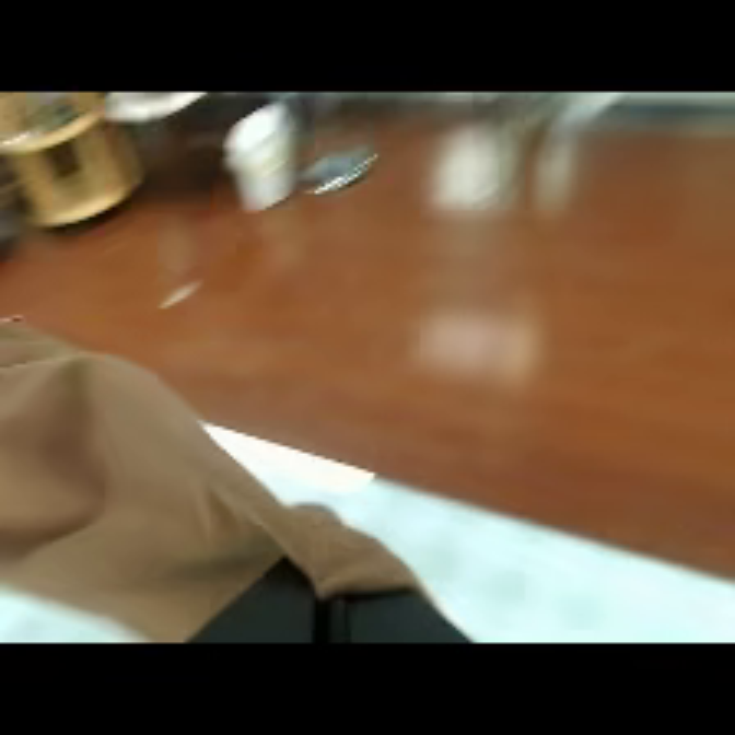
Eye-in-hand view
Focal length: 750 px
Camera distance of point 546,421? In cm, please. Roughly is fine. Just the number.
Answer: 85
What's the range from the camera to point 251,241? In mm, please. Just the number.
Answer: 1241
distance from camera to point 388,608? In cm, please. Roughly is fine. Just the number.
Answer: 15
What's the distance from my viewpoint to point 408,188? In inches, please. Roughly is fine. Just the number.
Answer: 49
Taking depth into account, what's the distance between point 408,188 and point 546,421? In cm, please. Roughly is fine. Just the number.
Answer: 56
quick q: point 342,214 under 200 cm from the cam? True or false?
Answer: true
